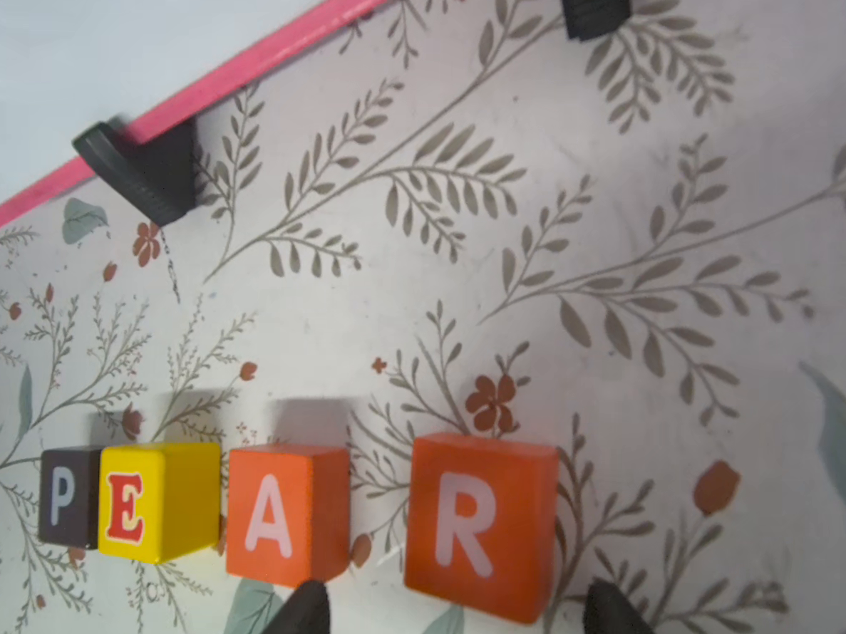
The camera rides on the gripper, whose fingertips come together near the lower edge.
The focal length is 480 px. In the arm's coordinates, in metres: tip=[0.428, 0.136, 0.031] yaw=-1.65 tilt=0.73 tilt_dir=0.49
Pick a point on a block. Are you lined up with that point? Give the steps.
Block: at (160, 481)
Spot straight below the gripper: (462, 612)
Offset right in the picture ~ -0.091 m
Offset up in the picture ~ 0.020 m
Picture right, in the arm's axes = (cos(yaw), sin(yaw)) = (cos(-1.65), sin(-1.65)) = (-0.079, -0.997)
Picture up, in the arm's axes = (-sin(yaw), cos(yaw)) = (0.997, -0.079)
Move = offset right * picture right + offset up * picture up = -0.091 * (-0.079, -0.997) + 0.020 * (0.997, -0.079) = (0.027, 0.089) m
New position = tip + move = (0.428, 0.136) + (0.027, 0.089) = (0.455, 0.225) m
Length of the move = sqrt(0.027**2 + 0.089**2) = 0.093 m
Lined up (within 0.02 m)? 0.093 >= 0.02, so no
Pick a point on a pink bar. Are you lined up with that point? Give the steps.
Pink bar: at (160, 119)
Spot straight below the gripper: (462, 612)
Offset right in the picture ~ -0.089 m
Offset up in the picture ~ 0.115 m
Picture right, in the arm's axes = (cos(yaw), sin(yaw)) = (cos(-1.65), sin(-1.65)) = (-0.079, -0.997)
Picture up, in the arm's axes = (-sin(yaw), cos(yaw)) = (0.997, -0.079)
Move = offset right * picture right + offset up * picture up = -0.089 * (-0.079, -0.997) + 0.115 * (0.997, -0.079) = (0.122, 0.080) m
New position = tip + move = (0.428, 0.136) + (0.122, 0.080) = (0.550, 0.216) m
Length of the move = sqrt(0.122**2 + 0.080**2) = 0.146 m
Lined up (within 0.02 m)? 0.146 >= 0.02, so no
